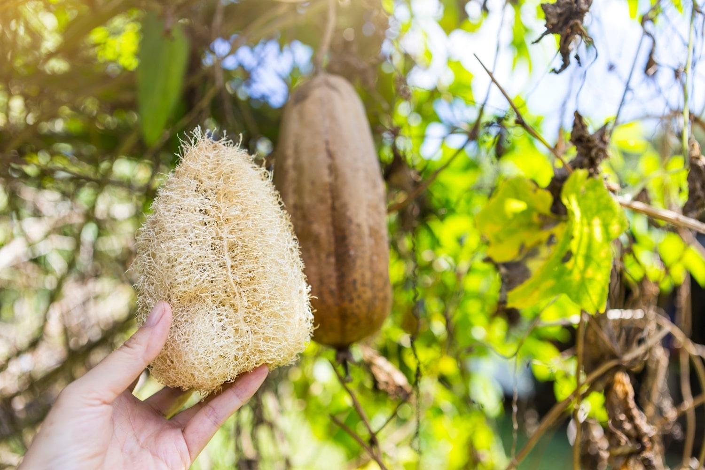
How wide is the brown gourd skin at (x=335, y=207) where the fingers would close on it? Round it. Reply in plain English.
0.07 m wide.
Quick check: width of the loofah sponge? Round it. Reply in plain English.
Maybe 0.10 m.
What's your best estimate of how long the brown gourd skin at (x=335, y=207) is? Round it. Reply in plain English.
0.20 m or so.
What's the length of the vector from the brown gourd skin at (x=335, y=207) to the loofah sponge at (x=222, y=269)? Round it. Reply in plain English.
About 0.12 m apart.
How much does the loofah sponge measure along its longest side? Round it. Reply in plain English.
0.16 m end to end.
